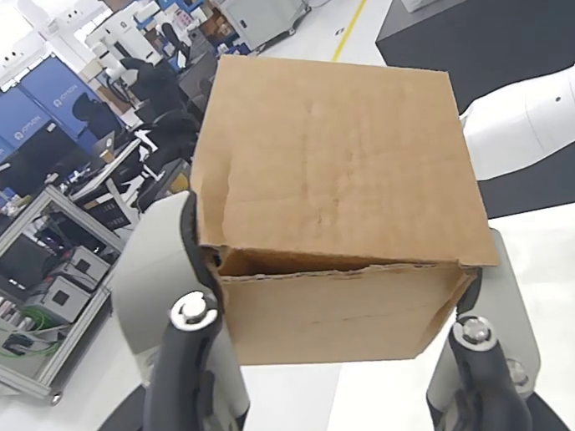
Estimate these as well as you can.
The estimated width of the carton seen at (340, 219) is 78 mm.
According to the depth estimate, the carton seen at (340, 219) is 106 mm from the camera.
